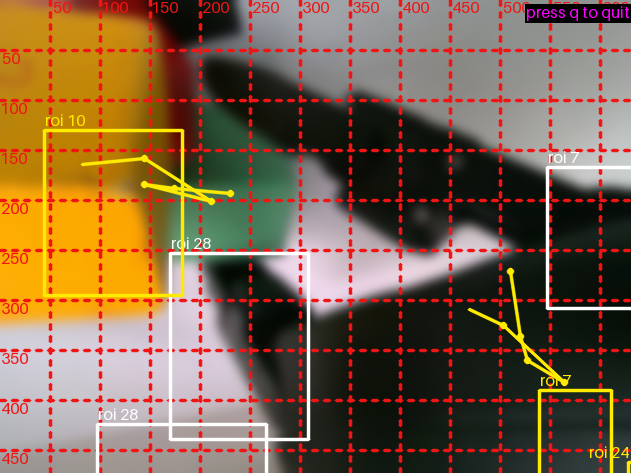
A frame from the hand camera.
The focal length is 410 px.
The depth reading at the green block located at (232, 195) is 14.7 centimeters.
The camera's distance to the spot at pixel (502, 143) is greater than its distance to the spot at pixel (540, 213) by 15.1 centimeters.
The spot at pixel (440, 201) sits 8.3 centimeters from the camera.
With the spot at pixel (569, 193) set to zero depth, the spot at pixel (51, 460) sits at 48.2 centimeters.
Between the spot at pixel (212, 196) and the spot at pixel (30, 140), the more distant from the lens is the spot at pixel (212, 196).
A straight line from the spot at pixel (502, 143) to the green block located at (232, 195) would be 15.8 centimeters long.
